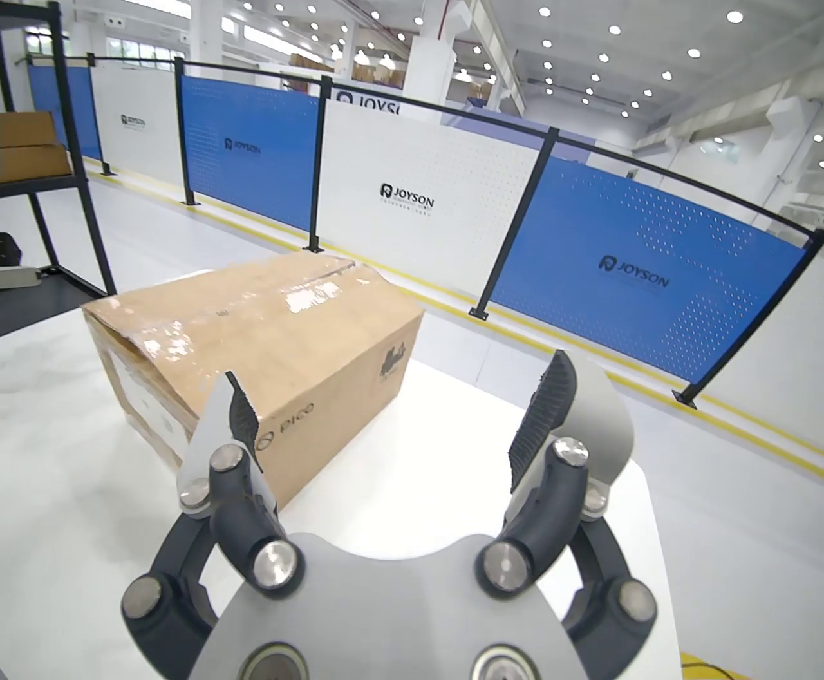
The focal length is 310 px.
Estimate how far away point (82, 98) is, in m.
2.518
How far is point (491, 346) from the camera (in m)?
1.893
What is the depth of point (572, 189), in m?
1.729
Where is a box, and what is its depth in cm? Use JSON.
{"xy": [316, 336], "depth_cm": 31.8}
